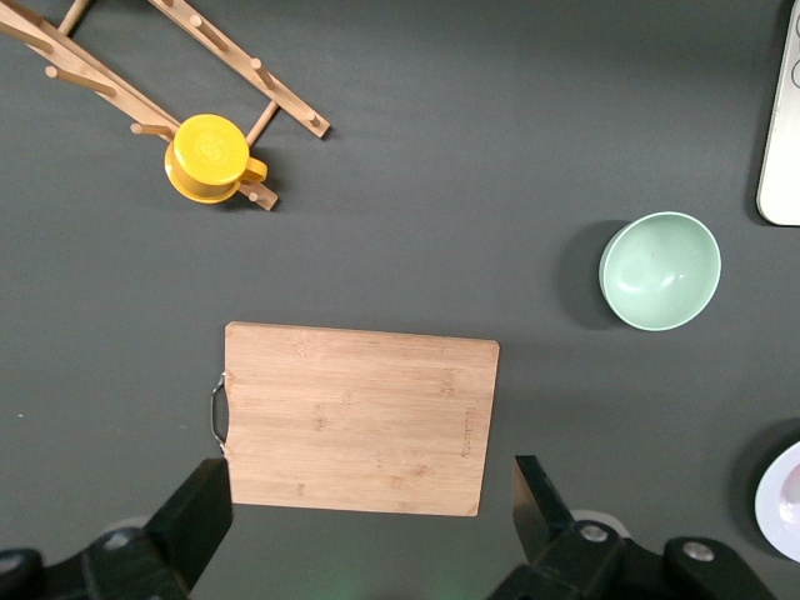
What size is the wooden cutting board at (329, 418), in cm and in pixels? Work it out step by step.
Actual size ≈ 32.5 cm
Edge pixels: (229, 412), (488, 429)
Size in pixels = √((488 − 229)² + (429 − 412)²) = 260 px
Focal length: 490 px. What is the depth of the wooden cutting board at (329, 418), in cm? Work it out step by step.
Depth = focal length × actual size / size in pixels = 490 × 32.5 / 260 = 61.2 cm
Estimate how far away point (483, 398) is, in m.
0.603
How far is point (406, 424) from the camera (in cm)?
60.6
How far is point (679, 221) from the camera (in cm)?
54.5
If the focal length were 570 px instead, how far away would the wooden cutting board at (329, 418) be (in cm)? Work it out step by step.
Depth = focal length × actual size / size in pixels = 570 × 32.5 / 260 = 71.2 cm
